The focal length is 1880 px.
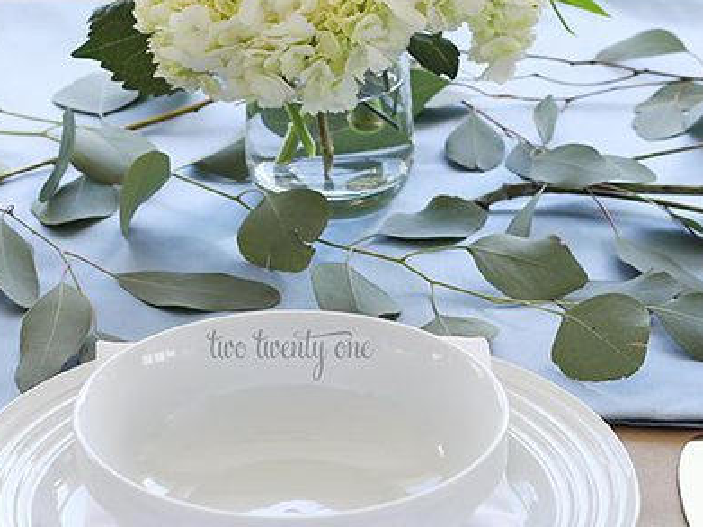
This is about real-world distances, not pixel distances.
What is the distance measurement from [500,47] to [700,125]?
264 millimetres

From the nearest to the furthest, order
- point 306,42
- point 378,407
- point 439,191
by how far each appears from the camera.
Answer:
point 378,407, point 306,42, point 439,191

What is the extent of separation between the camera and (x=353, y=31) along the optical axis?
932 mm

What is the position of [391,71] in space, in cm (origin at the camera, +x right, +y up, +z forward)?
(2, 11, 104)

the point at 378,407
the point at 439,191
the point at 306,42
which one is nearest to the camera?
the point at 378,407

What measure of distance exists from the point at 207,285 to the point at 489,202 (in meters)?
0.20

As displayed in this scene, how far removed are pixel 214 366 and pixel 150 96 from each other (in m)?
0.38

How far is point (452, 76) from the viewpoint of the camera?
3.36 feet

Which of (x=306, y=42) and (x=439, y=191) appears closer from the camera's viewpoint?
(x=306, y=42)

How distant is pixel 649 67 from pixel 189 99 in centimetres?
32

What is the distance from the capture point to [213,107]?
4.13ft

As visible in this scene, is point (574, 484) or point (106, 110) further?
point (106, 110)

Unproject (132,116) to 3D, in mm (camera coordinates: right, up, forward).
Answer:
(-143, 96, 1225)

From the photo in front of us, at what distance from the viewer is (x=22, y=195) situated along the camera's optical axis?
1.11 m

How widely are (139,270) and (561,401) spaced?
27 centimetres

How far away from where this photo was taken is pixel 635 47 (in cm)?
128

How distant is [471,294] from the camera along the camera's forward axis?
3.22 ft

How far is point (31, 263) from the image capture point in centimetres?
100

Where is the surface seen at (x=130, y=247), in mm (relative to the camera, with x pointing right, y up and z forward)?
(-123, 9, 1046)

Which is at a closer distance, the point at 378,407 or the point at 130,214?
the point at 378,407

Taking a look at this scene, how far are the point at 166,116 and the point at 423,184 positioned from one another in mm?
195

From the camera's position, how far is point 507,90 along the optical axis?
1.26 meters

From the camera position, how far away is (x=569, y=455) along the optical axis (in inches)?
32.3
